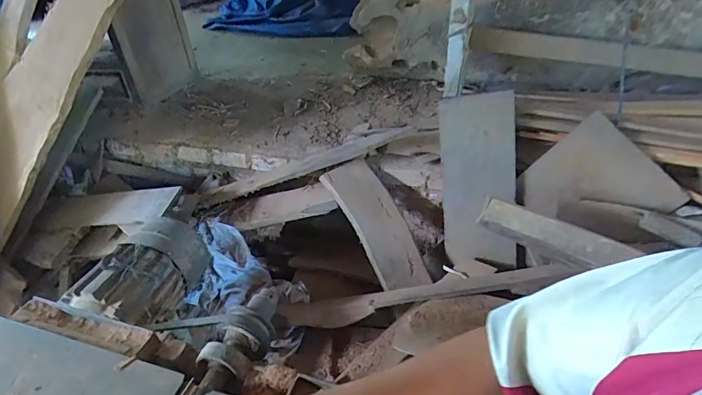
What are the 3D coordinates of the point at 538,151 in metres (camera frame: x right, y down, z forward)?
(0.592, -0.146, 1.312)

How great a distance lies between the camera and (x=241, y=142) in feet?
5.399

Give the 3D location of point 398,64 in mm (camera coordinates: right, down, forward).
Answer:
(210, -595, 1852)

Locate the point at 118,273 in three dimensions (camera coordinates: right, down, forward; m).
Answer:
(-0.599, 0.195, 1.069)

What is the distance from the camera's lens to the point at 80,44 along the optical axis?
1.370m

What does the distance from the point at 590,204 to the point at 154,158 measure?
5.475ft

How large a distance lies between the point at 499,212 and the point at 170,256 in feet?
3.003

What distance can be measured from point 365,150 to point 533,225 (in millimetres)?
591

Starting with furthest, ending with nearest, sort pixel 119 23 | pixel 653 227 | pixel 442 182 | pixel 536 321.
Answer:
pixel 119 23, pixel 442 182, pixel 653 227, pixel 536 321

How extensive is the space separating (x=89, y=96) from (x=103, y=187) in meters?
0.399

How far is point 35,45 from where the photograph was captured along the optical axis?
4.759 feet

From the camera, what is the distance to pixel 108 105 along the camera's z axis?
186.7 centimetres

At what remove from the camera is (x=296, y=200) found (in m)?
1.568

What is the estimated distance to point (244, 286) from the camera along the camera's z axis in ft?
4.908

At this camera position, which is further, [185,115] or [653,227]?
[185,115]

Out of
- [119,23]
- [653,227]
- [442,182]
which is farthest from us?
[119,23]

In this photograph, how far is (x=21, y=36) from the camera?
4.834 ft

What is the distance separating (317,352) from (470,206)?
0.677m

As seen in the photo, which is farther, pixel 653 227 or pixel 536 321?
pixel 653 227

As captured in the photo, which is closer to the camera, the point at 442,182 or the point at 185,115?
the point at 442,182

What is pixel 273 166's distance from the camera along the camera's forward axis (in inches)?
63.20

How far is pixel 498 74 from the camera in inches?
64.77

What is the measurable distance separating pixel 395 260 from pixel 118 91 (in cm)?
146.7
